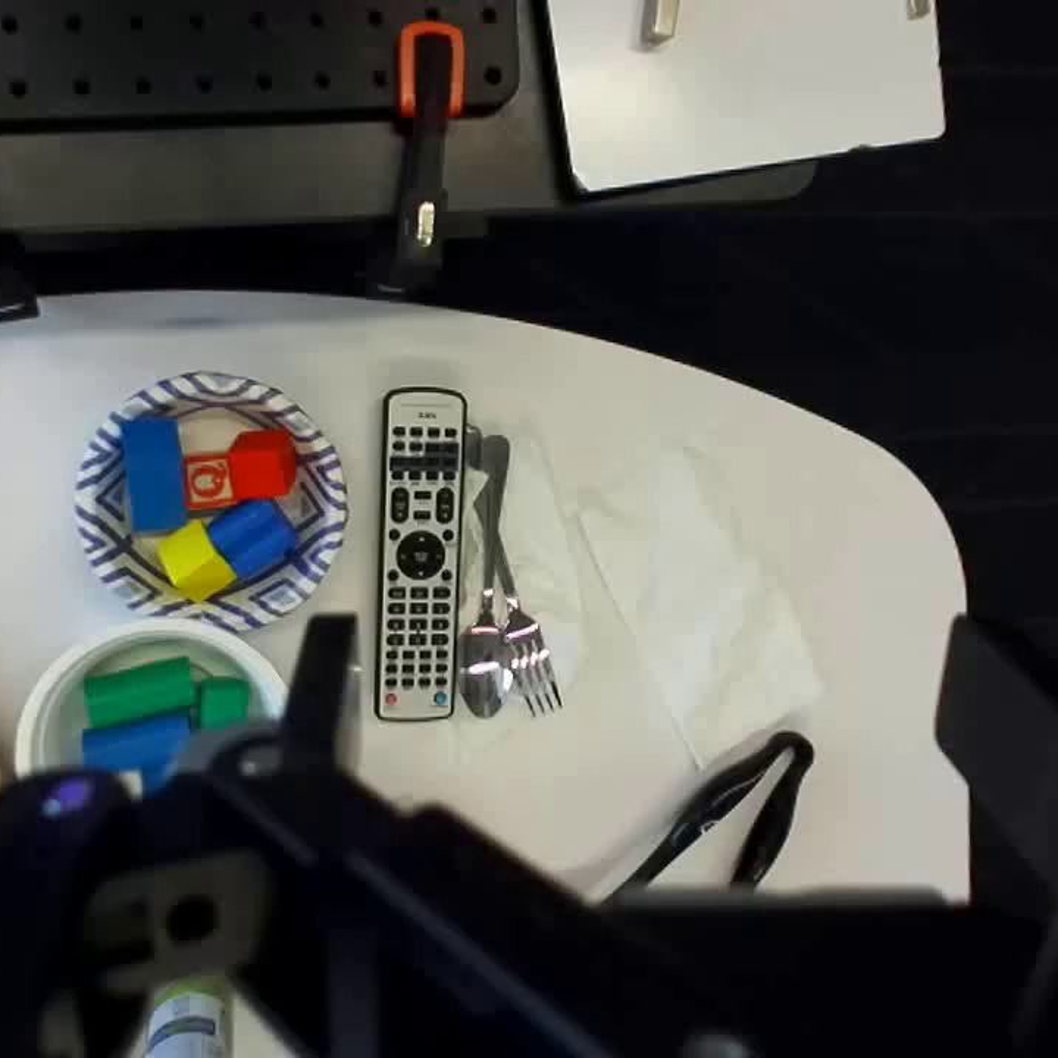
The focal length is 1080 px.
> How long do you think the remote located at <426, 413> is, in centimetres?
That's around 20.5 centimetres.
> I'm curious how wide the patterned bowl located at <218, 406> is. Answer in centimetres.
I'd say 15.2 centimetres.
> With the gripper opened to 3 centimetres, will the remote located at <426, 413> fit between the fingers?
No
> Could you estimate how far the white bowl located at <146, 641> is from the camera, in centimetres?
Estimated at 62.1 centimetres.
